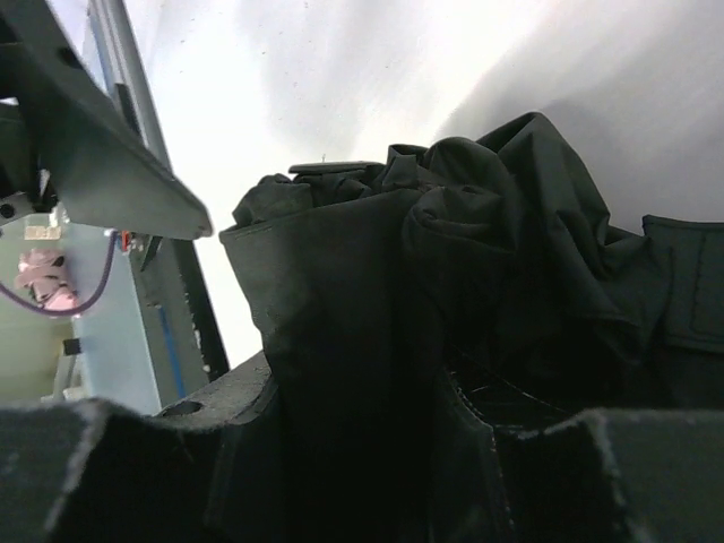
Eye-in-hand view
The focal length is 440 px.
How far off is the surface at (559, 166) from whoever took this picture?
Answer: 125 millimetres
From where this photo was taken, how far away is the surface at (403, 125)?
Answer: 196 millimetres
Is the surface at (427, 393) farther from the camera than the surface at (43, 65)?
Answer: No
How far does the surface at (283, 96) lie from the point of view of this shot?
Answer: 264 millimetres
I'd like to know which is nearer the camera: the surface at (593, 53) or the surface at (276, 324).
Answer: The surface at (276, 324)
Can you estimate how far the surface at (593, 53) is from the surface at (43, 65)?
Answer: 195 millimetres
